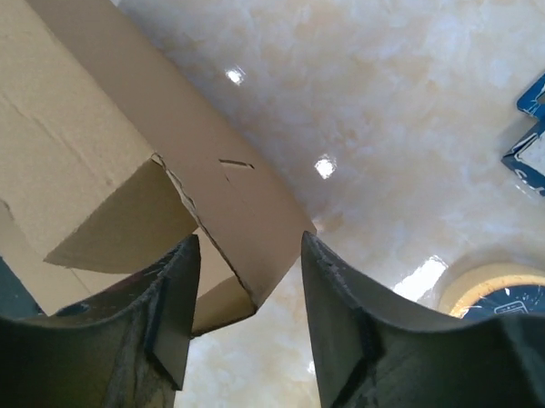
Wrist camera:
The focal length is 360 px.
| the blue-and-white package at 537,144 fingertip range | 206mm |
